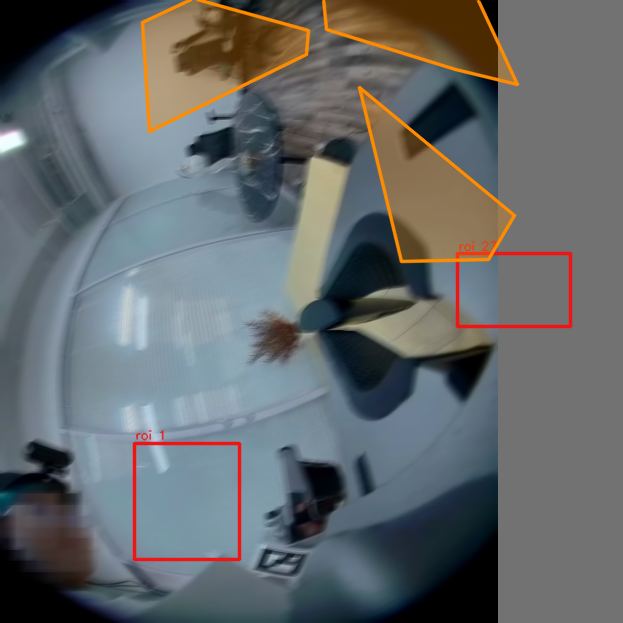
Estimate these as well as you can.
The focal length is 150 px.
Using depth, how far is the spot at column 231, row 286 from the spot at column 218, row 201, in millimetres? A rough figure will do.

1097 mm.

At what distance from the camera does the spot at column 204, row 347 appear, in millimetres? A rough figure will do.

692 mm.

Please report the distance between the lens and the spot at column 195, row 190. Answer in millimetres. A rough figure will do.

1468 mm.

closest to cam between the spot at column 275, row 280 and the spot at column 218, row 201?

The spot at column 275, row 280.

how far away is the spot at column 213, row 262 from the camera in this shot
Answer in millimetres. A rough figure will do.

917 mm.

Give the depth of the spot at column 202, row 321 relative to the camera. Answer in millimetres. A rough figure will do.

747 mm.

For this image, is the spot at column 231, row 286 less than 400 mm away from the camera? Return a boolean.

False

